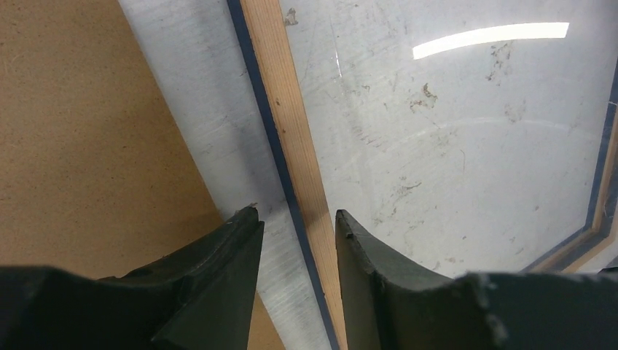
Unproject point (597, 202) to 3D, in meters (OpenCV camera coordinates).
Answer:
(0.319, 0.026, 0.342)

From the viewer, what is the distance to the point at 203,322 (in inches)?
2.74

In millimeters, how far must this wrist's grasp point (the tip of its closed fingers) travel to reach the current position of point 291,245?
39

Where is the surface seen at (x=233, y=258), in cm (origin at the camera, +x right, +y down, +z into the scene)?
(-2.2, 2.4, 9.4)

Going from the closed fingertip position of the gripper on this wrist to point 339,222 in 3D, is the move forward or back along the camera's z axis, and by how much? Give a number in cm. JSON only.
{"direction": "back", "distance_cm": 2.5}

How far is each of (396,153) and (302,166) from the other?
6.5 centimetres

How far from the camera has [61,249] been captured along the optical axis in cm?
12.8

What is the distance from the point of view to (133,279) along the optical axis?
0.213ft

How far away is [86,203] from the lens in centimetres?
12.6

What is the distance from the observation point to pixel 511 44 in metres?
0.21

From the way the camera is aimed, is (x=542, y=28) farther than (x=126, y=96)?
Yes

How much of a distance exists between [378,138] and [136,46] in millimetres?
128

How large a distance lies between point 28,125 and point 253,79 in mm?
85

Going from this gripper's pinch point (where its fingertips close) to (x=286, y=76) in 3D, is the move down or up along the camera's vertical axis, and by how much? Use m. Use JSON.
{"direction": "up", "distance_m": 0.064}

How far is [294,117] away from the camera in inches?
6.05

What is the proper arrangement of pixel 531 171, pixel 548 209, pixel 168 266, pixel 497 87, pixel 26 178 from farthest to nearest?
pixel 548 209
pixel 531 171
pixel 497 87
pixel 26 178
pixel 168 266

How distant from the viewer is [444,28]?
0.18 meters

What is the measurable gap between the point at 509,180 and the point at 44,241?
0.987 ft

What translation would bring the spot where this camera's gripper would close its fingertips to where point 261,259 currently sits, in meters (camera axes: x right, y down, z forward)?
(-0.020, 0.028, 0.026)

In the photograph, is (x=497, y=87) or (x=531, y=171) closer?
(x=497, y=87)

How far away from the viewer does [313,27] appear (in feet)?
0.48

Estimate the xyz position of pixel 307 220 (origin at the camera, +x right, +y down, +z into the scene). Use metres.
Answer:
(0.000, 0.023, 0.176)

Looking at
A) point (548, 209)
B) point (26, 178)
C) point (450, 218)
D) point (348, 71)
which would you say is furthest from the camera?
point (548, 209)

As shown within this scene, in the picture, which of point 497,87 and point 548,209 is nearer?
point 497,87

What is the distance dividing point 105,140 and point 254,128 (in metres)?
0.06

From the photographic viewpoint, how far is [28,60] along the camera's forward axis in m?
0.11

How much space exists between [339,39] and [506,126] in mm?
156
